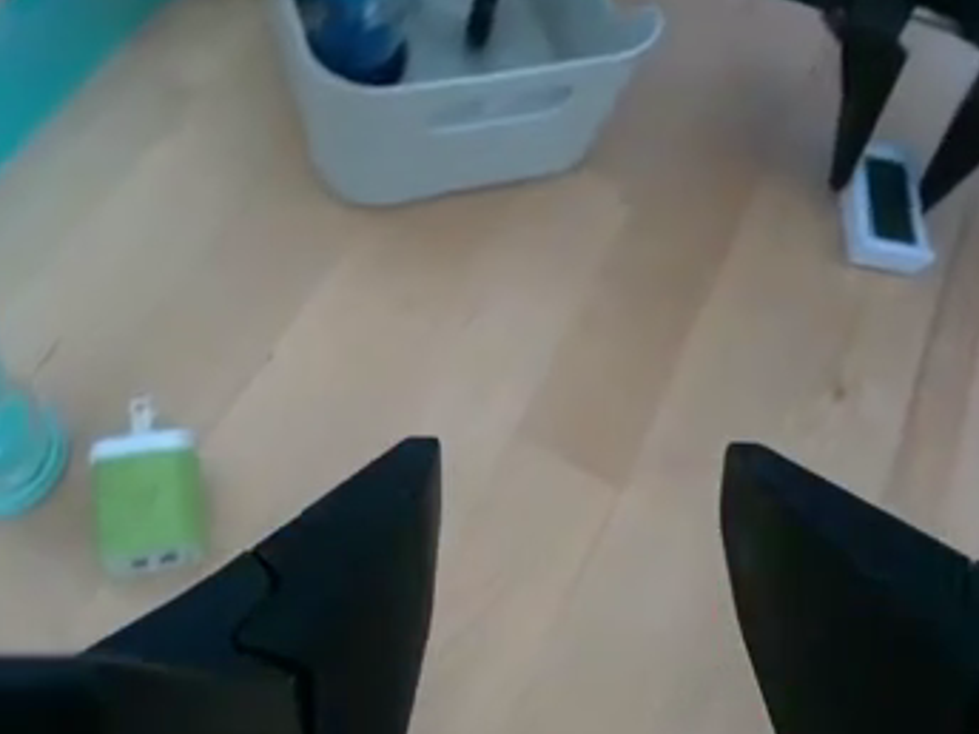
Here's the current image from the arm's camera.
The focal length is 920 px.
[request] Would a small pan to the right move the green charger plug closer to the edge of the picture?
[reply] yes
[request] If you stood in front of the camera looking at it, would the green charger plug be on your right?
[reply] yes
